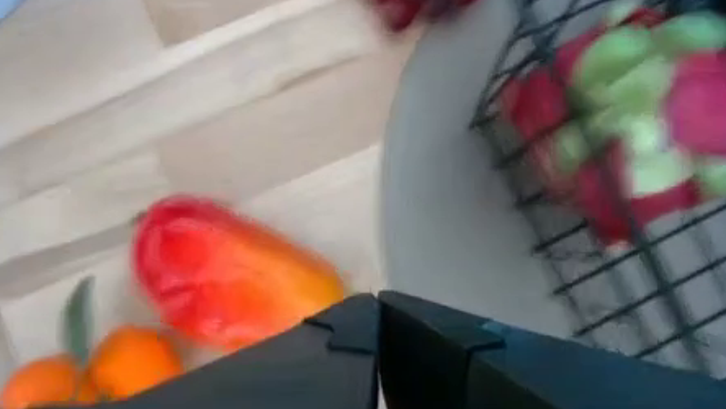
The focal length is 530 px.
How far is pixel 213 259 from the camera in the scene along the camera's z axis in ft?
0.735

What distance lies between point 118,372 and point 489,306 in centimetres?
19.0

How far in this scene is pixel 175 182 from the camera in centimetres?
27.7

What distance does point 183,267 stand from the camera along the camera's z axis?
22.3cm

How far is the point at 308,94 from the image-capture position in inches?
11.58

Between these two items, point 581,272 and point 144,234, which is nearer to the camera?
point 144,234

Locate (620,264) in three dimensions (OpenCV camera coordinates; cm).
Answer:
(14.3, 3.4, 30.6)

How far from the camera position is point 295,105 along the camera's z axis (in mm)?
292

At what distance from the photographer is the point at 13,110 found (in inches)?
10.65

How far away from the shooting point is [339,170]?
29.0cm

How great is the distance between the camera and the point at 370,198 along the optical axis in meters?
0.290

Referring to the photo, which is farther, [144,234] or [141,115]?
[141,115]

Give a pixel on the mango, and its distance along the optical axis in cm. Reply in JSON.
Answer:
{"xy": [221, 272], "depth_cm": 22.3}

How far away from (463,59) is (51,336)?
0.268 m

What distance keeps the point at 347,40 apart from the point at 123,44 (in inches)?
4.86

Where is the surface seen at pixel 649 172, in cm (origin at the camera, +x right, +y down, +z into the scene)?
(10.3, -1.1, 19.9)

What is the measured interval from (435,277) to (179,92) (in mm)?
172
